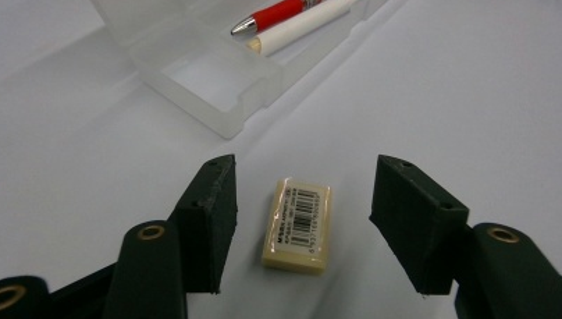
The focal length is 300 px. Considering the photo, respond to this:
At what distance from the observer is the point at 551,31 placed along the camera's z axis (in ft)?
0.678

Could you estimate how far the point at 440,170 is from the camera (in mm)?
142

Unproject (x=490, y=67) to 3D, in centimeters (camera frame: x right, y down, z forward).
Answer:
(12.9, -5.7, 18.4)

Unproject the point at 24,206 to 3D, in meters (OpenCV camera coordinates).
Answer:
(-0.110, 0.020, 0.128)

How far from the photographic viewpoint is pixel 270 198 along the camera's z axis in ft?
0.434

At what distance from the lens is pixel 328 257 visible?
4.67 inches

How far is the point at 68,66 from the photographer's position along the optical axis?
0.584 feet

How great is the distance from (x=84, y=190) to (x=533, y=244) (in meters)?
0.157

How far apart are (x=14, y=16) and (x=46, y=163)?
140 mm

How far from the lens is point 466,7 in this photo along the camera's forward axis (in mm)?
221

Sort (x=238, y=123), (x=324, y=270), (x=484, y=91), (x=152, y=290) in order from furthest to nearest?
(x=484, y=91)
(x=238, y=123)
(x=324, y=270)
(x=152, y=290)

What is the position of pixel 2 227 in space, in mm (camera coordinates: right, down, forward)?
(-115, 28, 123)

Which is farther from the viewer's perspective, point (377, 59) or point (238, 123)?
point (377, 59)

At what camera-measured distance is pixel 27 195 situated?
131 mm

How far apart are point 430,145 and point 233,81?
11.1 centimetres

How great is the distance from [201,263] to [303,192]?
5.8cm

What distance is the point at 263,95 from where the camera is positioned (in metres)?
0.152

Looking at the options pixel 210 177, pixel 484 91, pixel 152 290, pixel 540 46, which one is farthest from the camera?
pixel 540 46

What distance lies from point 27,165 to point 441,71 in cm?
22.7

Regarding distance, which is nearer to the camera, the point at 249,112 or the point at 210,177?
the point at 210,177

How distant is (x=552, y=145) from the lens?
0.152 meters

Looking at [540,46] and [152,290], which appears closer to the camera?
[152,290]

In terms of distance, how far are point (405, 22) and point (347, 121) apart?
105 millimetres
